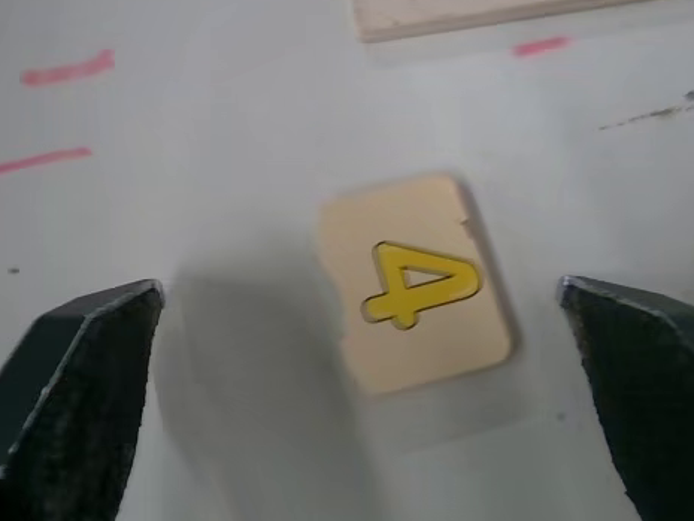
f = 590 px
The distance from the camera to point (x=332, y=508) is 95 mm.
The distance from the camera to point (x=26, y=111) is 117 mm.
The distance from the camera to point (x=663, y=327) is 76 mm.
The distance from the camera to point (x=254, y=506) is 94 mm.
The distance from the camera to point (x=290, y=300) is 104 mm.
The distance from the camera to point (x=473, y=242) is 108 mm.
